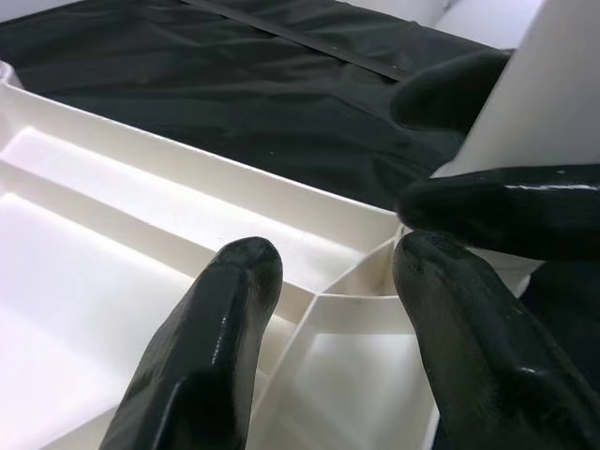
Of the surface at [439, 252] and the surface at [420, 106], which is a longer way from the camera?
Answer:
It's the surface at [420, 106].
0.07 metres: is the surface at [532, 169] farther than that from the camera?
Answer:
yes
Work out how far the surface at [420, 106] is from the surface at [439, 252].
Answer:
Around 0.10 metres.
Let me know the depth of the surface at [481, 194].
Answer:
Roughly 0.09 metres from the viewpoint.
